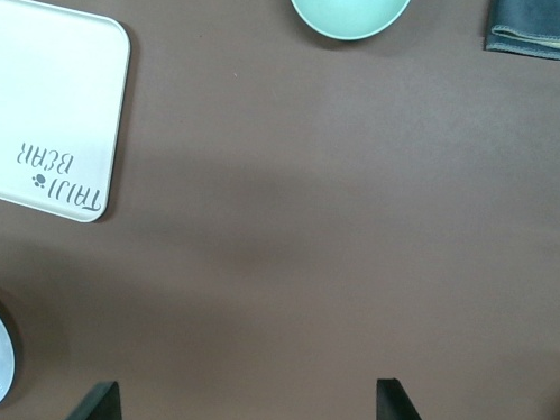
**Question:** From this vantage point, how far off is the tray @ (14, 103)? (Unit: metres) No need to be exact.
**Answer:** About 0.59m.

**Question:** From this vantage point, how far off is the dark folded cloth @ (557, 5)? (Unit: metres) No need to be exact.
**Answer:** About 0.46m.

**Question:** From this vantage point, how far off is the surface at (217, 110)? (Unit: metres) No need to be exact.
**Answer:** About 0.55m.

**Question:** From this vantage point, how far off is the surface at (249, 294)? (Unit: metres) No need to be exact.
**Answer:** About 0.58m.

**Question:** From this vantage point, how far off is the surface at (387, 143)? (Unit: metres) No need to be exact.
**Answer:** About 0.52m.

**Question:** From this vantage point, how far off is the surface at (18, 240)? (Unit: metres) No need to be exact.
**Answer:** About 0.63m.

